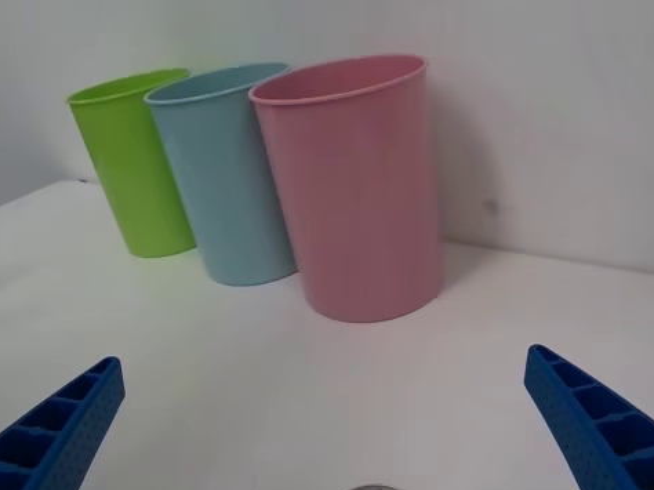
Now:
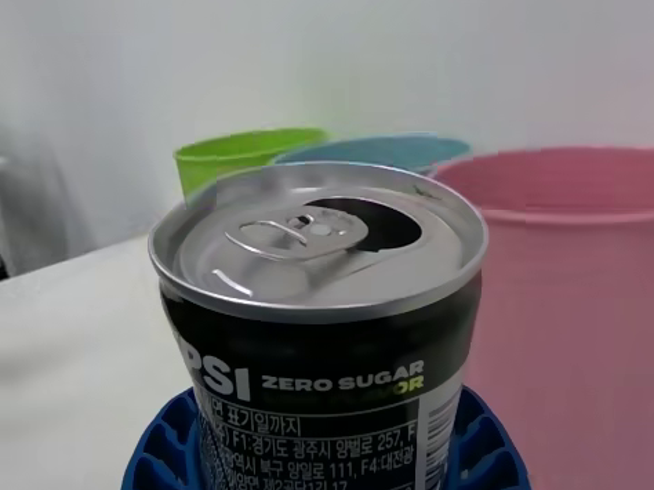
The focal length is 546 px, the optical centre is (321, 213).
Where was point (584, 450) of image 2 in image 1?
[355, 236]
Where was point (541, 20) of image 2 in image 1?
out of view
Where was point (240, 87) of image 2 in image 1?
[112, 39]
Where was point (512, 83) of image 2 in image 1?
[310, 17]
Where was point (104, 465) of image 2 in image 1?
[57, 335]
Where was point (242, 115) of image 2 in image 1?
[118, 63]
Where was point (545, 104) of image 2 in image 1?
[333, 30]
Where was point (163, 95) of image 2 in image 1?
[42, 53]
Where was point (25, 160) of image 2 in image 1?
out of view
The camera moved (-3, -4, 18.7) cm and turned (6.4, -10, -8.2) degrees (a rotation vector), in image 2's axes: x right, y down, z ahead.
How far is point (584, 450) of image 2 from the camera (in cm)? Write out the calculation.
Match in image 1: (355, 236)
Lens distortion: small
Without the rotation = (355, 236) rotated by (-6.4, 10, 8.2) degrees = (445, 311)
Shift in x = 445 - 584 = -139 px
Pixels from centre = 445 - 321 = 124 px
Depth = (focal length * move right - pixels from centre * move ahead) / shift = (546 * (-3) - 124 * 18.7) / (-139) = (-1638 - 2318.8) / (-139) = -3956.8 / (-139) = 28.5 cm
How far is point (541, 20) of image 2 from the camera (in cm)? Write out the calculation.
Match in image 1: out of view, so can't triangulate
Depth: about 40.2 cm
